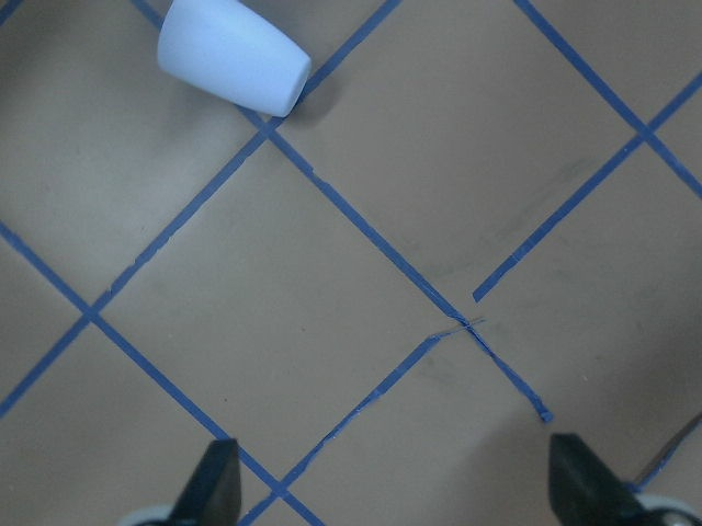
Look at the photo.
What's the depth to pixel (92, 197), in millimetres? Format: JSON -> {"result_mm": 471}
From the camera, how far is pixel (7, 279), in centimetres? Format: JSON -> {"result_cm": 48.0}
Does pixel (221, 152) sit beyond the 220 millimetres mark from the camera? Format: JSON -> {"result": true}
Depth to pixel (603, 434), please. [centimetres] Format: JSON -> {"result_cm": 49.1}
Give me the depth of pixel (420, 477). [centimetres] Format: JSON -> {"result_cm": 49.5}
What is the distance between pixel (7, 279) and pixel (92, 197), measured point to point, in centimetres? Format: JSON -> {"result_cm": 11.5}
